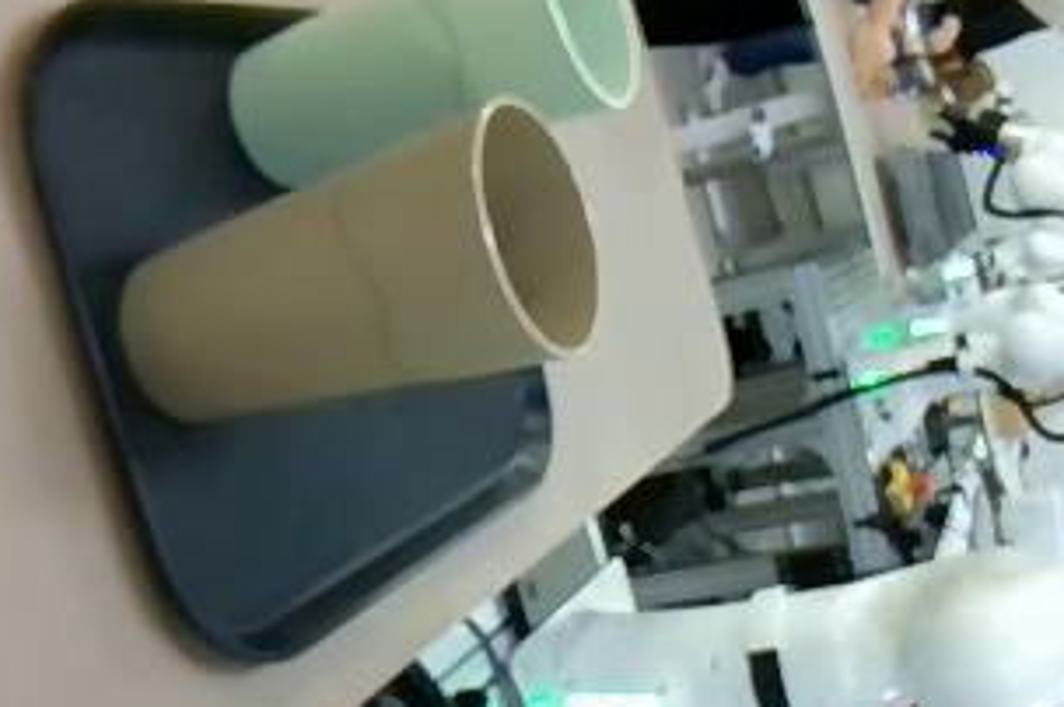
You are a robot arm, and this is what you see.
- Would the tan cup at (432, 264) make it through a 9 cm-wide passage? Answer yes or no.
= Yes
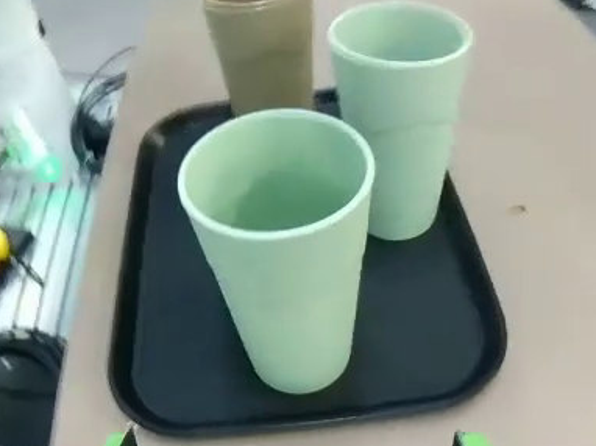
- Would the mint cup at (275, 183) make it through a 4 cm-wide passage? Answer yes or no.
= No
